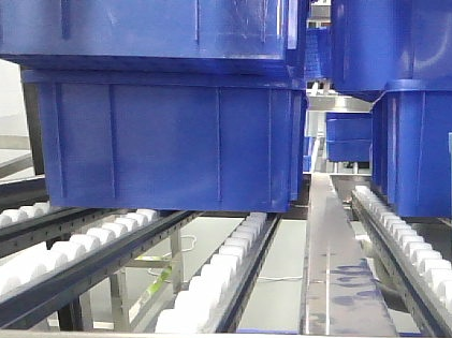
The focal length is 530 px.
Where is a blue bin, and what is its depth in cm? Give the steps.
Location: (133, 140)
Opposite edges: (43, 137), (301, 145)
Size in the image = √((301 - 43)² + (145 - 137)²) = 258 px
Physical size ≈ 33.0 cm
Distance from the camera = focal length × physical size / size in the image = 530 × 33.0 / 258 = 67.8 cm
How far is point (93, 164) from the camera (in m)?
0.69
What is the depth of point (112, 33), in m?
0.57
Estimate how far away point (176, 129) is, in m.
0.67
